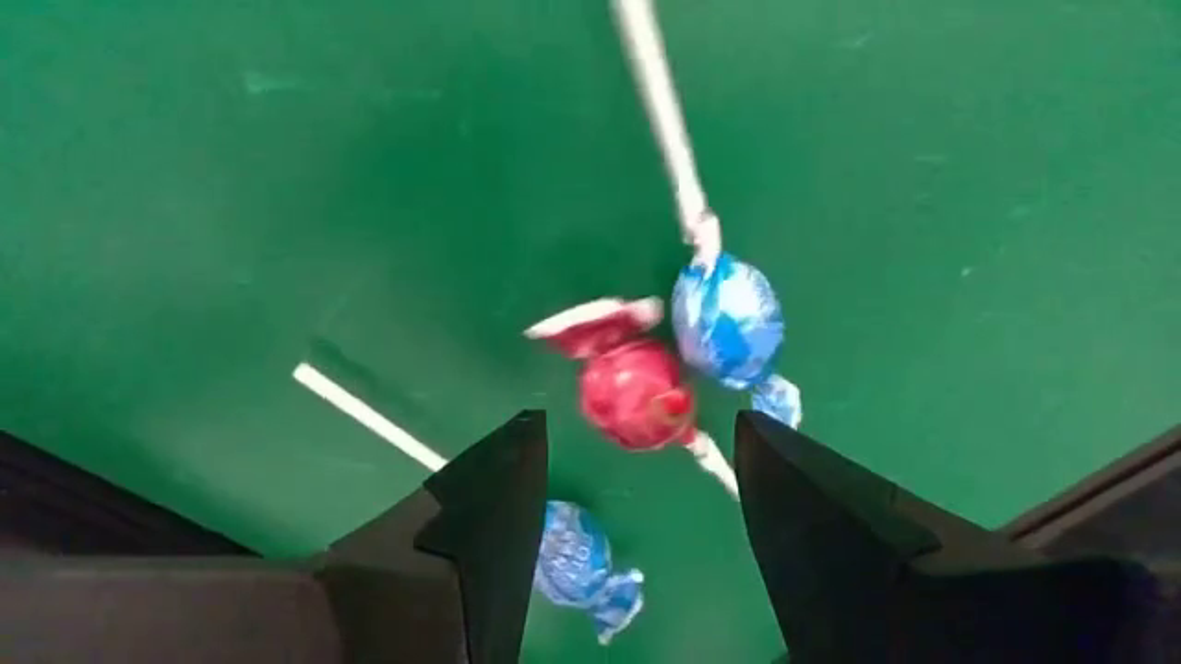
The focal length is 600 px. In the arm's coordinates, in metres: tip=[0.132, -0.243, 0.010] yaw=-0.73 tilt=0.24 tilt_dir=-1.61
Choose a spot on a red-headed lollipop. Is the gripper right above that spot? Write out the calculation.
Red-headed lollipop: pixel (635, 391)
Going straight down, the gripper lands at: (642, 420)
Error right in the image ~ -0.001 m
Error up in the image ~ 0.006 m
Image right, in the arm's axes = (cos(yaw), sin(yaw)) = (cos(-0.73), sin(-0.73)) = (0.745, -0.667)
Image up, in the arm's axes = (-sin(yaw), cos(yaw)) = (0.667, 0.745)
Move = error right * image right + error up * image up = -0.001 * (0.745, -0.667) + 0.006 * (0.667, 0.745) = (0.003, 0.005) m
Target = tip + move = (0.132, -0.243) + (0.003, 0.005) = (0.135, -0.238) m
Length of the move = sqrt(0.003**2 + 0.005**2) = 0.006 m
Lined up (within 0.02 m)? 0.006 < 0.02, so yes
